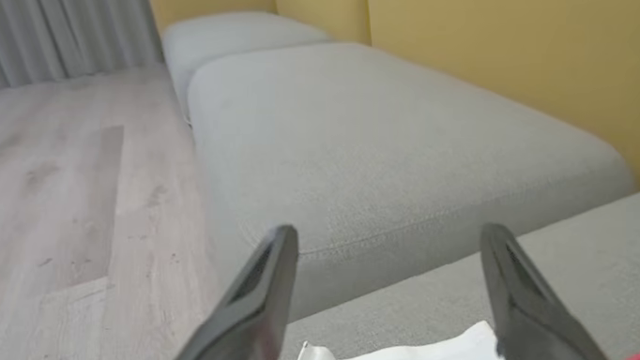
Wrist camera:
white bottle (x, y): white bottle not visible
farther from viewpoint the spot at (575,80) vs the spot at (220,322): the spot at (575,80)
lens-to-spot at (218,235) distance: 63.5 cm
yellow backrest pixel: (610,13)
